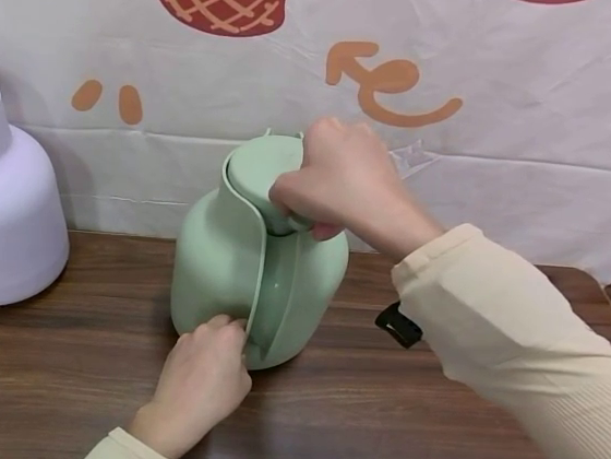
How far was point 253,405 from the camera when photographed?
0.525 metres

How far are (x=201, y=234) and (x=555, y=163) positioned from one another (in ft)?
1.423

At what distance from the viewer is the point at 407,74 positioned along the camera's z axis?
0.543 meters

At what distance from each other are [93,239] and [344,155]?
447 millimetres

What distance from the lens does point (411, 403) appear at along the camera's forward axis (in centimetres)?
57.2

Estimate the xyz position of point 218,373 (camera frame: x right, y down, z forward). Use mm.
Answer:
(-57, 107, 340)

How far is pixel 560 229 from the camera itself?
753 millimetres

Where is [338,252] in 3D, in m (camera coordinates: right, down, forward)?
(0.026, 0.022, 0.446)

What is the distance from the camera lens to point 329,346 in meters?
0.599

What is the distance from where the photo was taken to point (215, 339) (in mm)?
363

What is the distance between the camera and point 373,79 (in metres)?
0.539

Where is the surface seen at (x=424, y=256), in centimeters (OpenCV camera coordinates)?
(5.6, 1.5, 26.7)

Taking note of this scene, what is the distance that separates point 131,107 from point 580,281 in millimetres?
643

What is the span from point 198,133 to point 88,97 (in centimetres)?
11.7

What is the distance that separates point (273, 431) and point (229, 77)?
0.385 m

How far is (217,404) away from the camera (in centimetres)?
33.2

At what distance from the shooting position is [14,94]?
48.3cm
